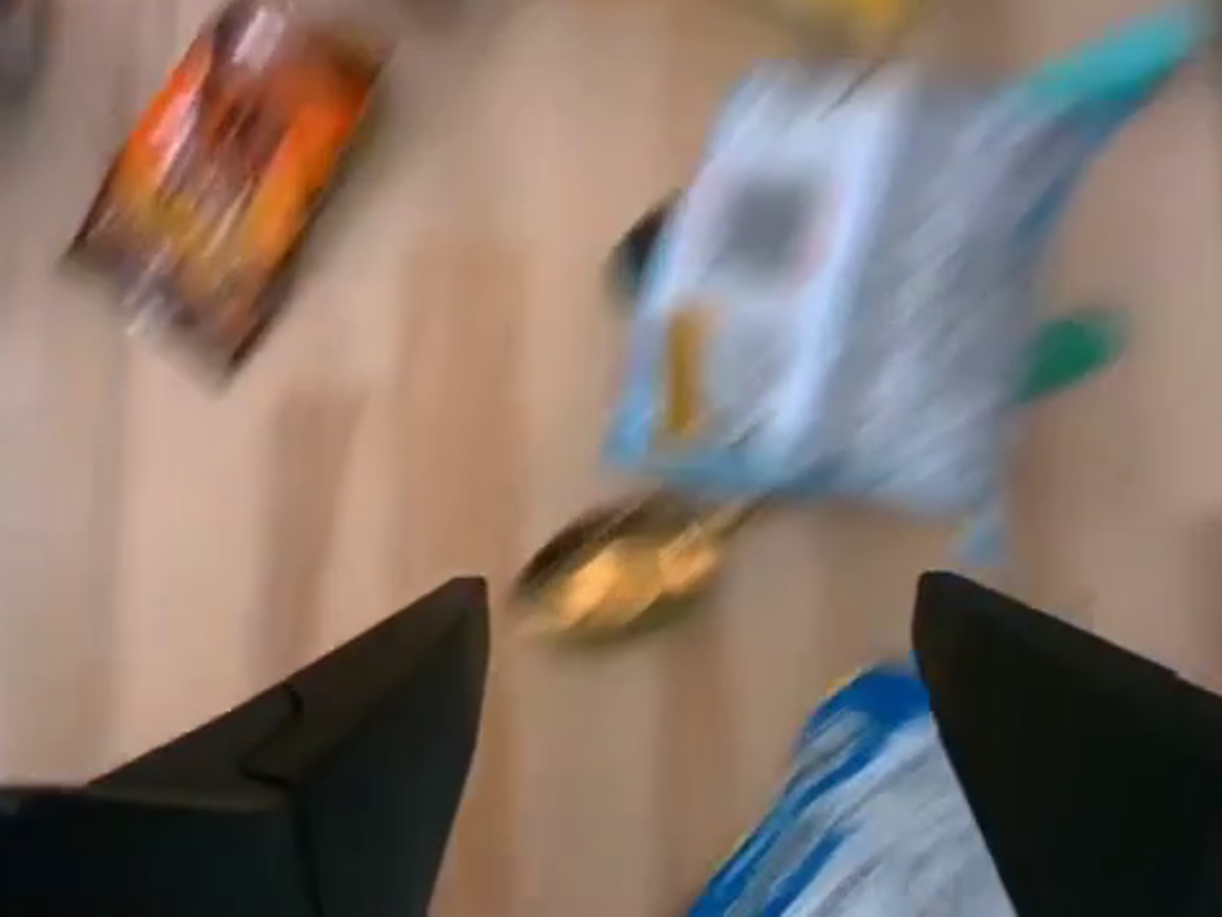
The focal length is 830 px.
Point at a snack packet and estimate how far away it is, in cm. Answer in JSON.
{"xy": [229, 157], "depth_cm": 26.7}
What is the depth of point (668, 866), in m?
0.251
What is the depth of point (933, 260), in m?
0.209
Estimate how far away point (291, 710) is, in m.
0.069
